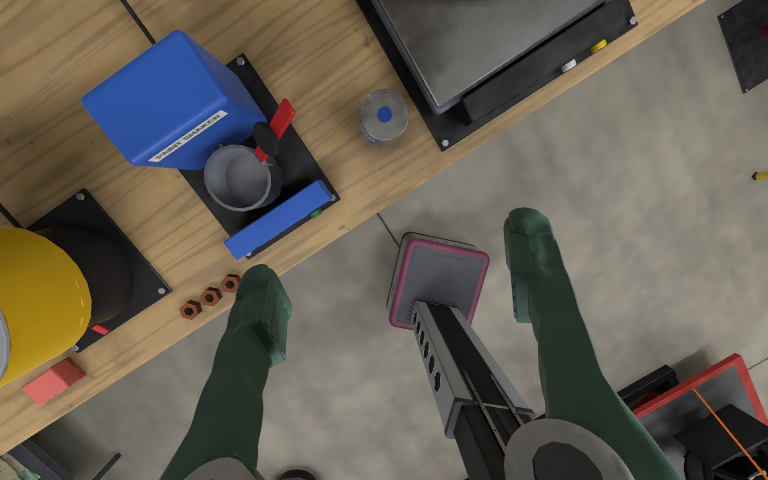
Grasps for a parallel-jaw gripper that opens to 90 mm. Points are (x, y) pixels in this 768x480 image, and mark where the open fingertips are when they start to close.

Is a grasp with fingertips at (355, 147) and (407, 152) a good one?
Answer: No

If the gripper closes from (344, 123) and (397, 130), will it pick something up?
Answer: No

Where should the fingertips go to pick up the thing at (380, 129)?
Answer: [[357, 111], [409, 127]]

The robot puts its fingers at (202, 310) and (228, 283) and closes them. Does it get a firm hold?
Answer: No

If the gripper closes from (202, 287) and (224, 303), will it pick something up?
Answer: Yes

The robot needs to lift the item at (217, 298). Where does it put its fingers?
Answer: [[203, 284], [223, 306]]

